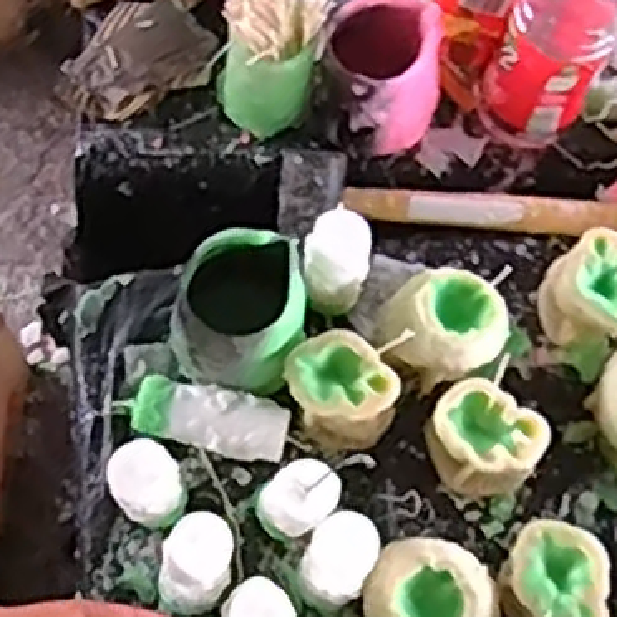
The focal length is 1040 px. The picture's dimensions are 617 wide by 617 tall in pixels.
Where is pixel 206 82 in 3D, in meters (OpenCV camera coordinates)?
(-0.082, -0.182, 0.825)

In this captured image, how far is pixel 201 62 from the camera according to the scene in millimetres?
817

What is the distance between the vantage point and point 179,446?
0.734 meters

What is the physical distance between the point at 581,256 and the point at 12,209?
1002mm

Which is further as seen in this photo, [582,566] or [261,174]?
[261,174]

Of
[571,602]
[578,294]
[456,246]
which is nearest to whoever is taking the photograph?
[571,602]

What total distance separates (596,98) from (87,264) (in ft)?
1.432

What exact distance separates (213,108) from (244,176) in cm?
6.2

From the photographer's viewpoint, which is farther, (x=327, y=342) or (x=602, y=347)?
(x=602, y=347)

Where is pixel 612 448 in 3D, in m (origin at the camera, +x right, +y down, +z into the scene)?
(0.215, 0.098, 0.753)

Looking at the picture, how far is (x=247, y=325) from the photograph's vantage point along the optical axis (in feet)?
2.179

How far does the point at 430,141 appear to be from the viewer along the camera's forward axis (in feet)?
2.737

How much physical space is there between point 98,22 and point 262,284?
329 mm

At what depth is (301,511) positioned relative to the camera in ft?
2.084

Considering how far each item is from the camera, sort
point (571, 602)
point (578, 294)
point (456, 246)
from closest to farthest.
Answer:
point (571, 602), point (578, 294), point (456, 246)

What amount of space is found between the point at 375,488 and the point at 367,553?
8.9 cm

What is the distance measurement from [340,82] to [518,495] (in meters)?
0.320

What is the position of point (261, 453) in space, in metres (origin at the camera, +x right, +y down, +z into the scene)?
(-0.032, 0.096, 0.711)

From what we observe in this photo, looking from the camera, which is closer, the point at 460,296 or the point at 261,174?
the point at 460,296

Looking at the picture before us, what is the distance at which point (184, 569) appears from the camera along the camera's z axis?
627 millimetres

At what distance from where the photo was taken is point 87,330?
758 mm

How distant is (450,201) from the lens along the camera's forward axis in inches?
31.64

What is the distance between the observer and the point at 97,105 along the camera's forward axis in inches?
32.05
